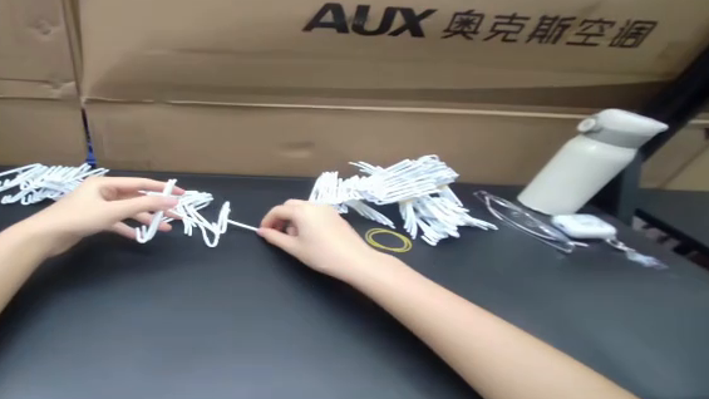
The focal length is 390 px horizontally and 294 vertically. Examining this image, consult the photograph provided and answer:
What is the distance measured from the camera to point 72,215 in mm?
256

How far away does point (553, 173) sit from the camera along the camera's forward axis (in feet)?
2.015

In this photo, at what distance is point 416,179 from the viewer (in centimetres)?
48.4

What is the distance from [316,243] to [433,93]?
1.010 feet

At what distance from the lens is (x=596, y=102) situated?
616mm

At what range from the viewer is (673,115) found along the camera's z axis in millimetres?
646

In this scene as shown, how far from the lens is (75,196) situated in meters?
0.271

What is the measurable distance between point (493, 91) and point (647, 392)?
41.0cm

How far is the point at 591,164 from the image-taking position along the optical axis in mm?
587

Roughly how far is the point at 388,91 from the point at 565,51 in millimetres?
197

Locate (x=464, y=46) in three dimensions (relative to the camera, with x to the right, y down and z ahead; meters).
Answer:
(0.112, -0.222, 0.487)

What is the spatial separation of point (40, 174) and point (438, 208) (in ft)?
1.502

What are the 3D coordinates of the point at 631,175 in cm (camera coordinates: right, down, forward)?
(36.7, -4.6, 69.8)

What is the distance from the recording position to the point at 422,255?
501 mm

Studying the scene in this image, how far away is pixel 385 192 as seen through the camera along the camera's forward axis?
46.2 cm

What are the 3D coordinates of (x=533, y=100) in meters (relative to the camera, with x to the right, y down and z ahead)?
(0.210, -0.165, 0.584)
